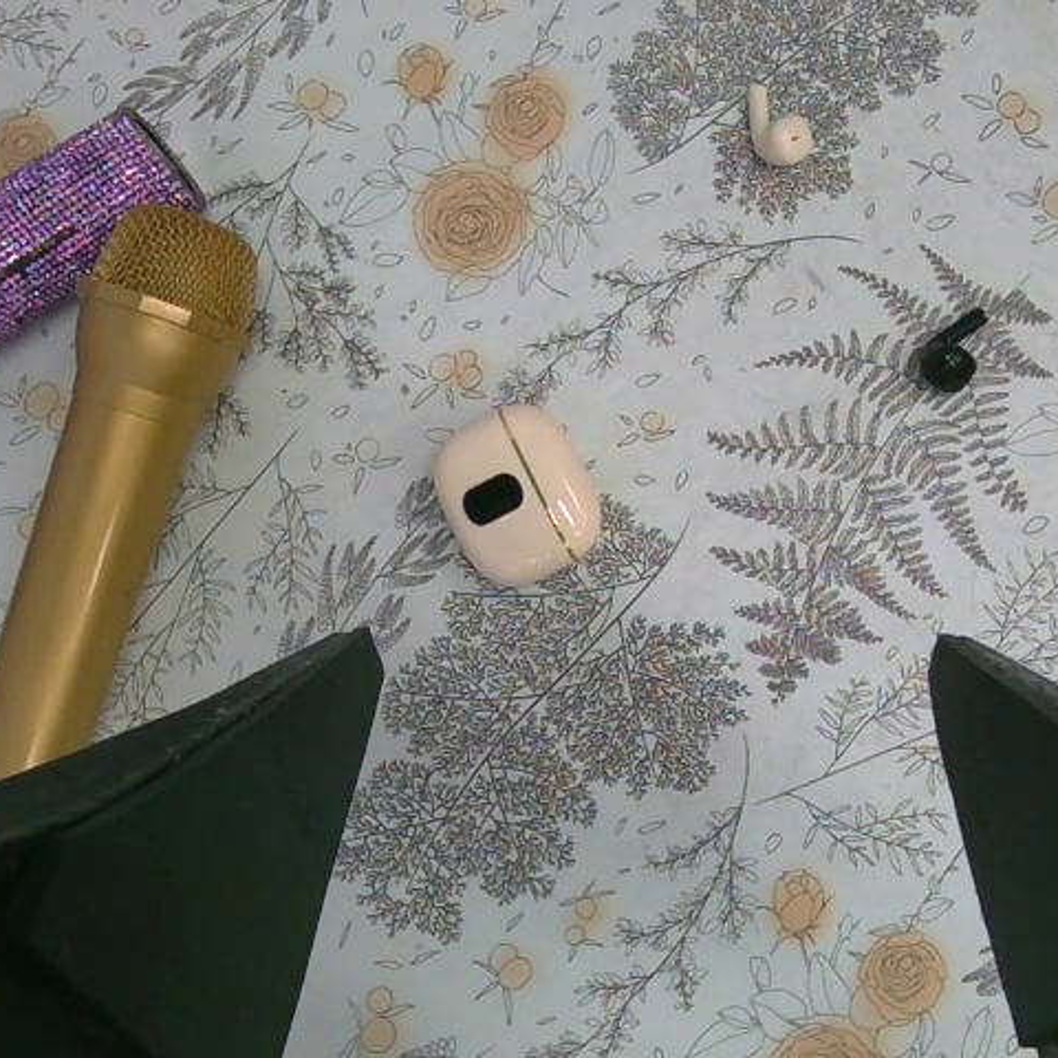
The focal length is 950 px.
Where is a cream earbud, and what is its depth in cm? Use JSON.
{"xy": [779, 137], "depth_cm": 30.8}
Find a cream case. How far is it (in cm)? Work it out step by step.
Pixel: (519, 497)
Edges: (480, 421), (555, 572)
Apparent size = sqrt((555 - 480)**2 + (572 - 421)**2) = 169 px
Physical size ~ 5.2 cm
Distance = focal length * physical size / apparent size = 950 * 5.2 / 169 = 29.2 cm
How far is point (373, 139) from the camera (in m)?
0.322
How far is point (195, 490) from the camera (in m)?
0.314
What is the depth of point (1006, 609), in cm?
30.5
